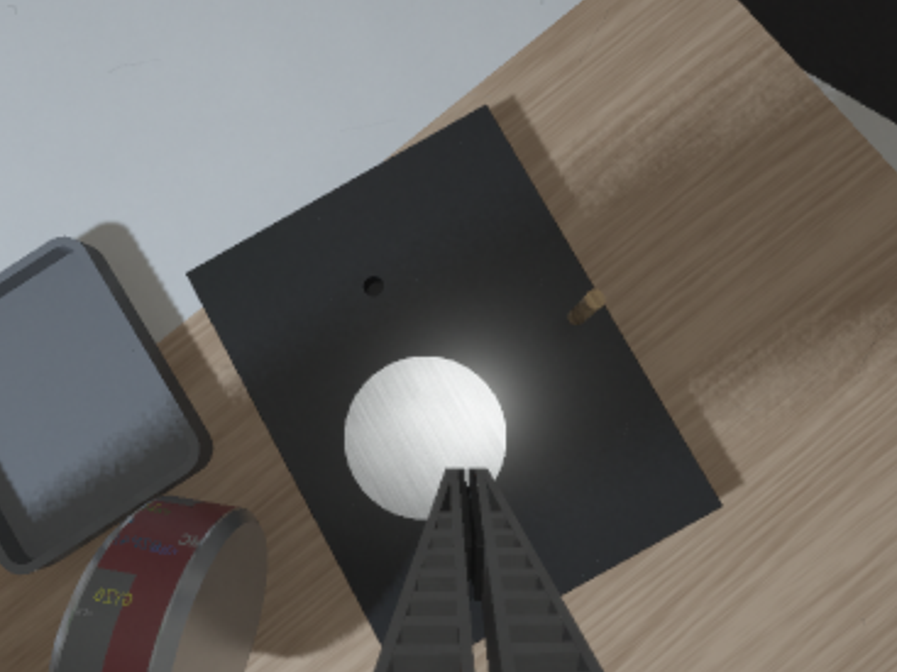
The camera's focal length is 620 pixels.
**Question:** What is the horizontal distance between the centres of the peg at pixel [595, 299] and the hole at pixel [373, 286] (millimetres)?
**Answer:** 82

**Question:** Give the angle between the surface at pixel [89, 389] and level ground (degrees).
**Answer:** 0

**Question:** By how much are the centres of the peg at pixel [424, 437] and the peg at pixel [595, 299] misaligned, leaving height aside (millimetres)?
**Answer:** 73

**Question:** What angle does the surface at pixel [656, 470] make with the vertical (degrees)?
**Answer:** 90

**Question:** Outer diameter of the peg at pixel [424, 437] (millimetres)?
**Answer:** 54

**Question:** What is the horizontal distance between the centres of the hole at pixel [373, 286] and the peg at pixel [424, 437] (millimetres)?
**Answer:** 63

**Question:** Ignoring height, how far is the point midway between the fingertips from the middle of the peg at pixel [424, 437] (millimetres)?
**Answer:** 19

